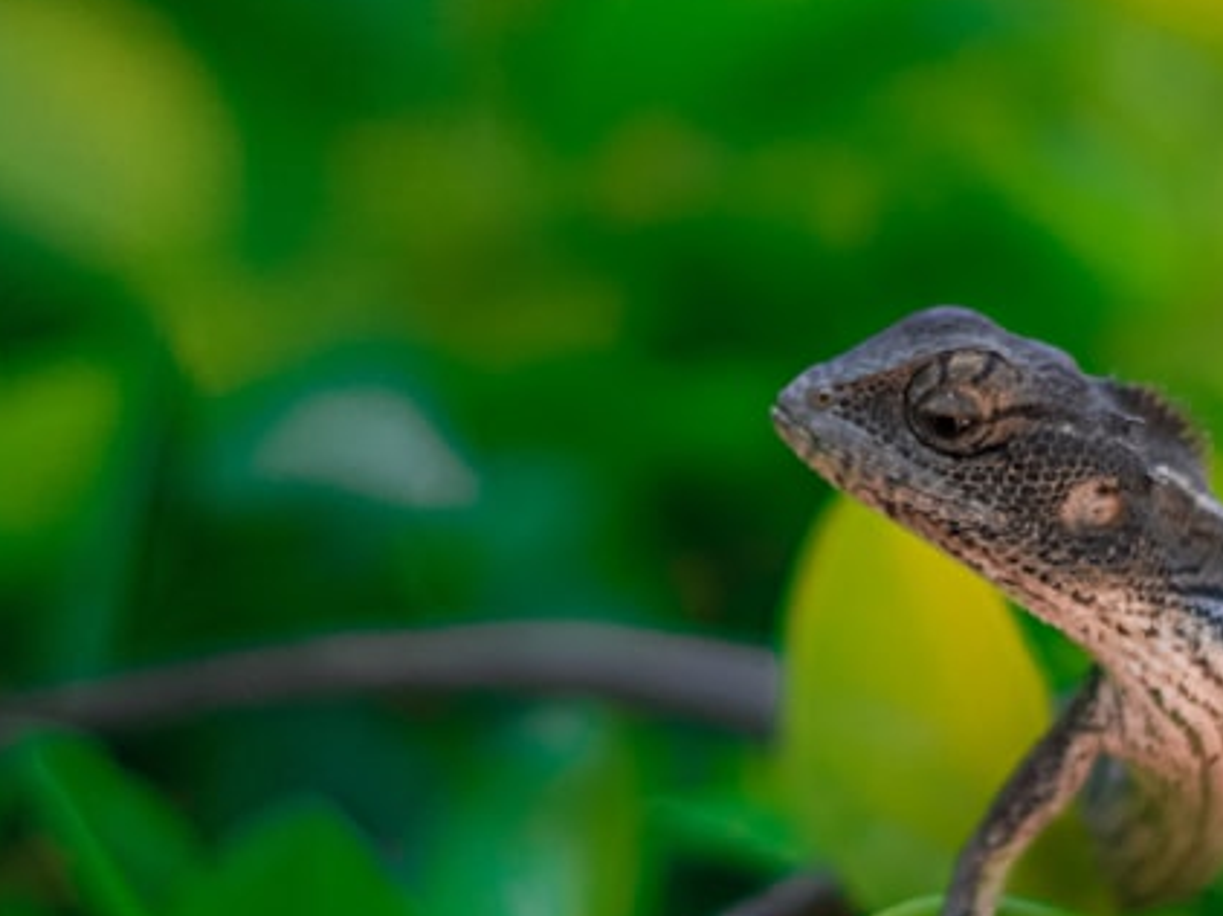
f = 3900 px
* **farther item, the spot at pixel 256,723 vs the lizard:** the spot at pixel 256,723
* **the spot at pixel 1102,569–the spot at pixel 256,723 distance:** 8.3 centimeters
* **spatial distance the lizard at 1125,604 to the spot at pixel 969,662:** 1.0 centimeters
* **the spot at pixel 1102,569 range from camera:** 23.7 centimeters
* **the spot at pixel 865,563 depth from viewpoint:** 23.6 centimeters
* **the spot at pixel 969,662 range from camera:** 23.6 centimeters
